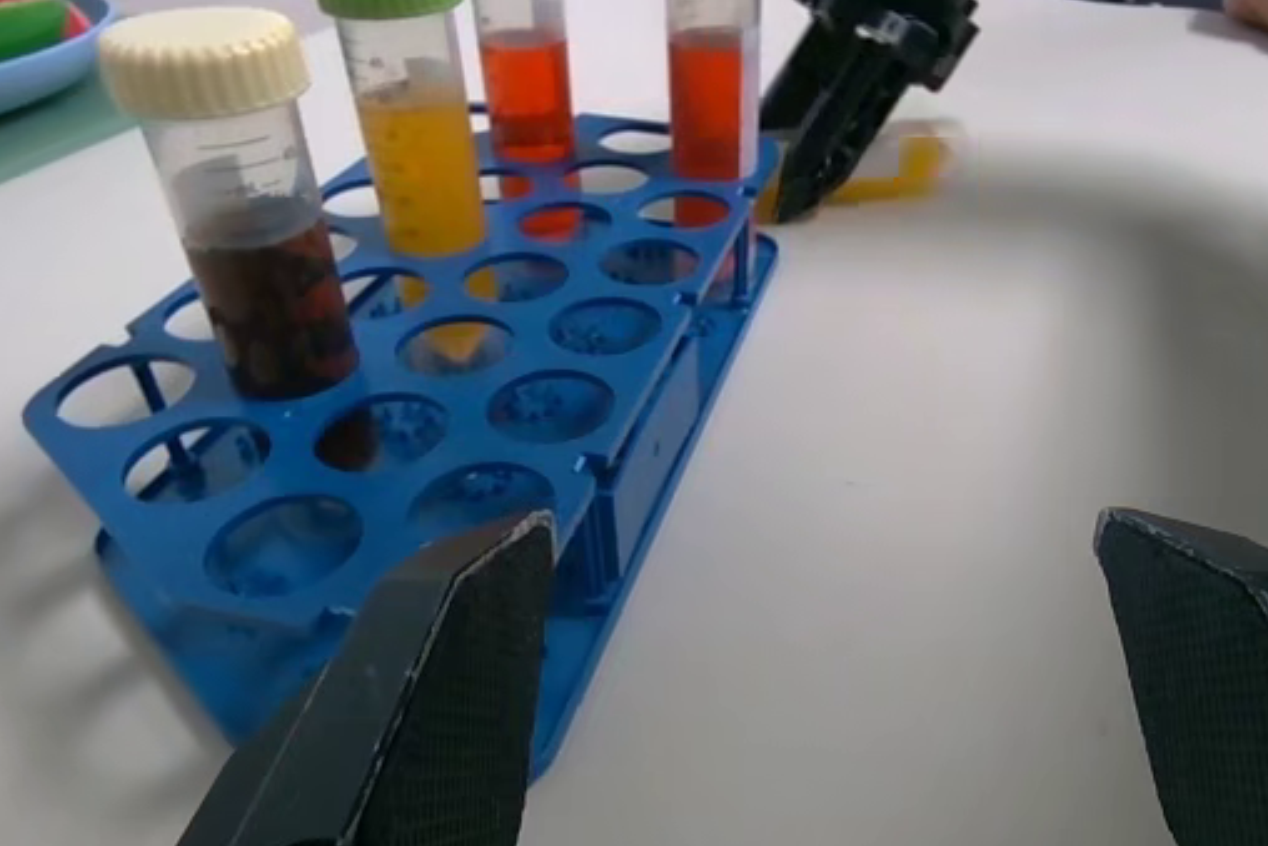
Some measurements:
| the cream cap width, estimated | 3.6 cm |
